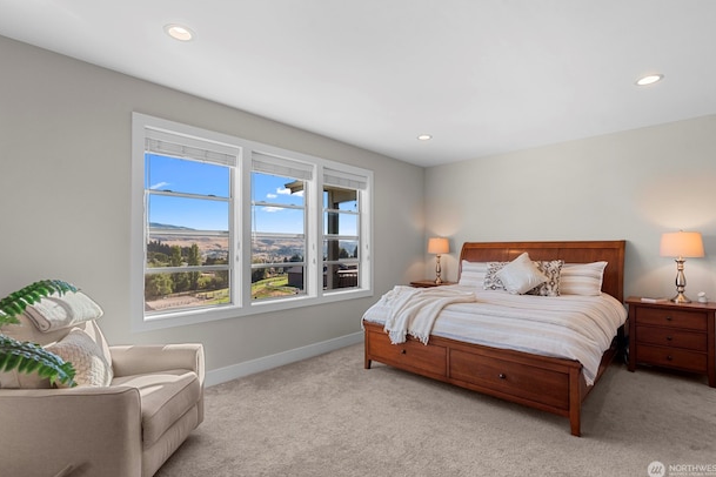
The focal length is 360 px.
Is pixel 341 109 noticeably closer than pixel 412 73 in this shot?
No

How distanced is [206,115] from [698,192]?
4.86m

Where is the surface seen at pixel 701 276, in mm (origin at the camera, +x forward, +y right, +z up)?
(3591, 3439, -383)

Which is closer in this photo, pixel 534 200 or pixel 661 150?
pixel 661 150

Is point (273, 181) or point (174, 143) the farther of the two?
point (273, 181)

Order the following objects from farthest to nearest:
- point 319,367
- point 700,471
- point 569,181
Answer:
point 569,181, point 319,367, point 700,471

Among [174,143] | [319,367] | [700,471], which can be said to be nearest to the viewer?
[700,471]

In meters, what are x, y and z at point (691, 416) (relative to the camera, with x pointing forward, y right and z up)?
(2.57, 2.40, -1.28)

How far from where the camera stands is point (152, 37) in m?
2.25

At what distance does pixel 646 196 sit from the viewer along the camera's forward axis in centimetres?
391

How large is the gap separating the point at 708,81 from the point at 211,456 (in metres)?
4.51

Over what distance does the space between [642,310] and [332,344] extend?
322 cm

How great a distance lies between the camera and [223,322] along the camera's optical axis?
3.31 m

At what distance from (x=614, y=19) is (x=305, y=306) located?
3484mm

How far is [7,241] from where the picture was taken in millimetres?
2239

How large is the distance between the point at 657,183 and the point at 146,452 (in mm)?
5012

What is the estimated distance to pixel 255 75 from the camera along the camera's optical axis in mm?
2744

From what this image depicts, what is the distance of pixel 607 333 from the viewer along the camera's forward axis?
292cm

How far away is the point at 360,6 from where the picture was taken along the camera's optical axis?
1.96m

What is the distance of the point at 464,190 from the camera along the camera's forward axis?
17.5ft

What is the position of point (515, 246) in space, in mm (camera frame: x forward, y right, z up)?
(4750, 2085, -102)

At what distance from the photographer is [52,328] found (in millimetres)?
2029

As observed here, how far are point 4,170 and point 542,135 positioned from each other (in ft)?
16.0
